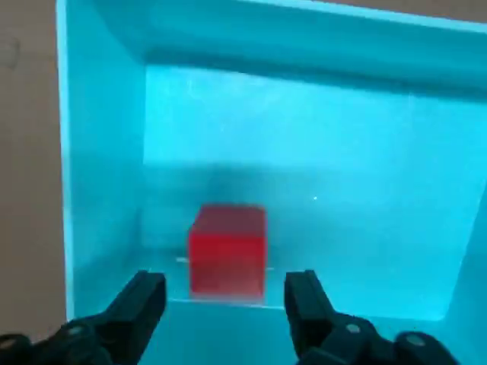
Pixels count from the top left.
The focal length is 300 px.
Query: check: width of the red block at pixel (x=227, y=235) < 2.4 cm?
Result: no
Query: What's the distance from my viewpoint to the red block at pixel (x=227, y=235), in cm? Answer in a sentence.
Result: Its depth is about 17.8 cm.
